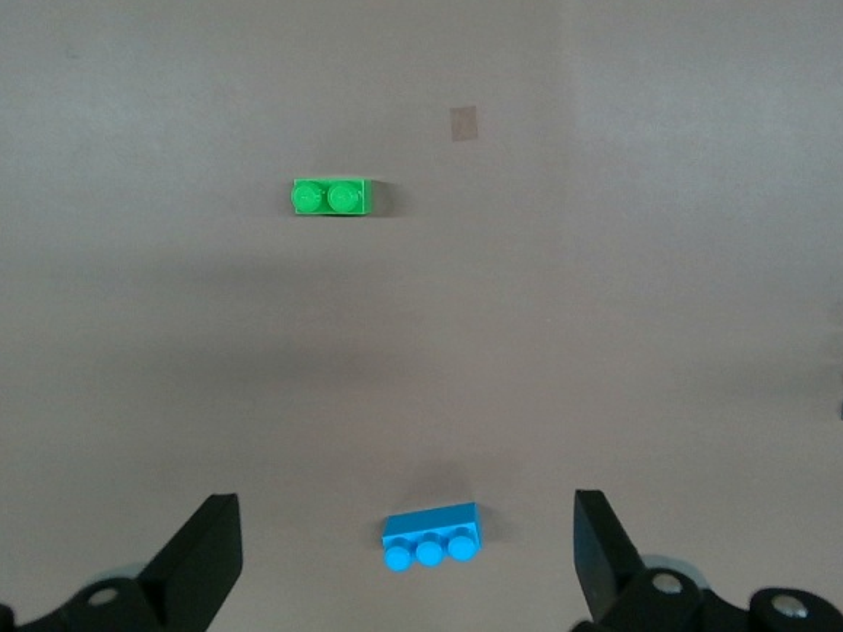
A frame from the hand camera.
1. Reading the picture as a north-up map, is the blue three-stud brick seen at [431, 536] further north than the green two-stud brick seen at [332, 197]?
no
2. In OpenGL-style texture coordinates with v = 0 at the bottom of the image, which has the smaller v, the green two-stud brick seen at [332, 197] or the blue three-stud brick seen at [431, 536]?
the blue three-stud brick
